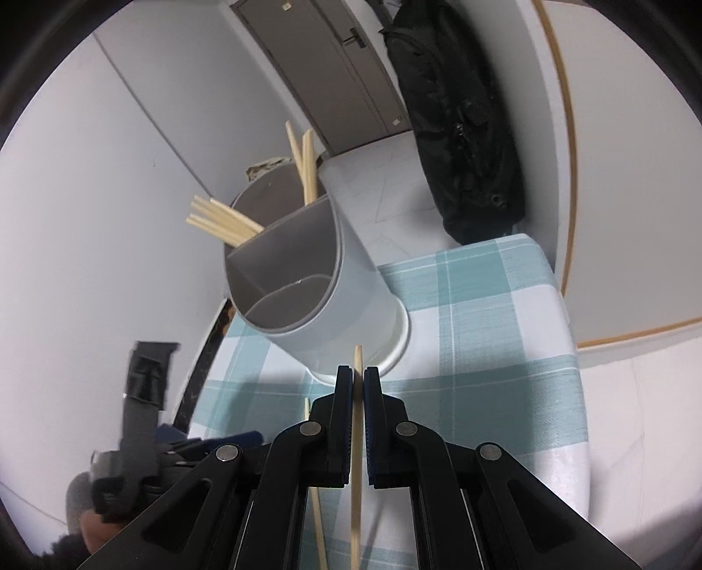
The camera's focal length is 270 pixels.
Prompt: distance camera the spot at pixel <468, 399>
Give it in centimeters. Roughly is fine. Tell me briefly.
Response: 19 cm, roughly.

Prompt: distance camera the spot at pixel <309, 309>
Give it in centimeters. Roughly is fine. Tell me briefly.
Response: 18 cm, roughly.

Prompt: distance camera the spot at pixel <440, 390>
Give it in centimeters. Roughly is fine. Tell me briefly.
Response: 20 cm, roughly.

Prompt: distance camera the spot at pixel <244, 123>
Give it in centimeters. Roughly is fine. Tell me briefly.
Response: 143 cm, roughly.

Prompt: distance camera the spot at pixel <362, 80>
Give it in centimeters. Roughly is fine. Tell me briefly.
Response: 168 cm, roughly.

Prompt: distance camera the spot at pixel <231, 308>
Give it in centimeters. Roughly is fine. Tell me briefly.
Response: 115 cm, roughly.

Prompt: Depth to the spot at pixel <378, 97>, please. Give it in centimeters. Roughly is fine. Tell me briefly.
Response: Roughly 180 cm.

